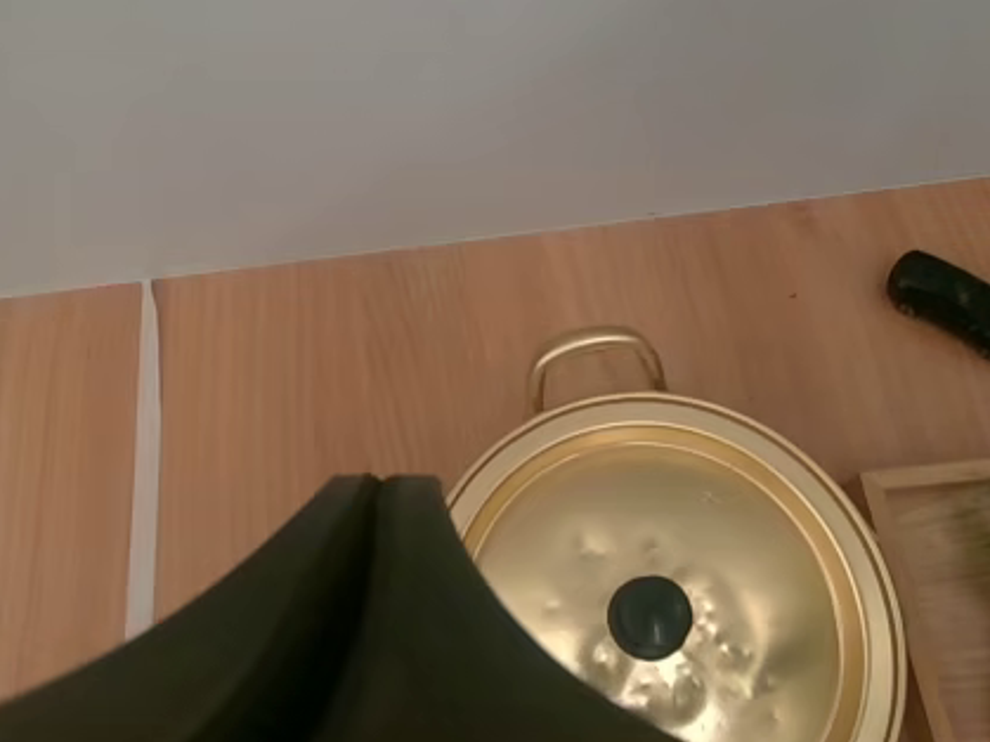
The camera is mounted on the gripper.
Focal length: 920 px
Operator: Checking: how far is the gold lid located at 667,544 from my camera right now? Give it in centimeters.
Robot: 33.5 centimeters
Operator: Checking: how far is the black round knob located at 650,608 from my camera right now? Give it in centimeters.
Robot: 31.8 centimeters
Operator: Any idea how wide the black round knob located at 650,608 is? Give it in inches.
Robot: 1.1 inches
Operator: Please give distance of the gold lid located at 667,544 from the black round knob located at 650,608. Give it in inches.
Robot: 1.0 inches
